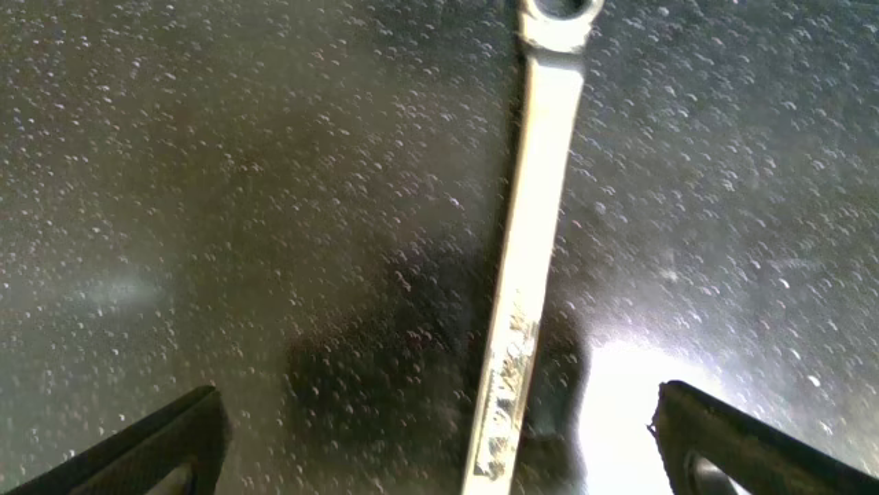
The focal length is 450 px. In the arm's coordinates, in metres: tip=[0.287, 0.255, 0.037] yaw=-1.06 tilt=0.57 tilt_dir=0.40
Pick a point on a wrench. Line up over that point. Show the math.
Wrench: at (529, 277)
Going straight down, the gripper lands at: (430, 389)
Gap right in the image ≈ 0.026 m
Gap up in the image ≈ 0.031 m
Image right, in the arm's axes = (cos(yaw), sin(yaw)) = (cos(-1.06), sin(-1.06)) = (0.489, -0.872)
Image up, in the arm's axes = (-sin(yaw), cos(yaw)) = (0.872, 0.489)
Move = gap right · image right + gap up · image up = 0.026 · (0.489, -0.872) + 0.031 · (0.872, 0.489) = (0.040, -0.008) m
Goal = tip + move = (0.287, 0.255) + (0.040, -0.008) = (0.327, 0.247) m
Distance to move = √(0.040² + (-0.008)²) = 0.041 m
Lined up to begin with (within 0.02 m)? 0.041 ≥ 0.02, so no
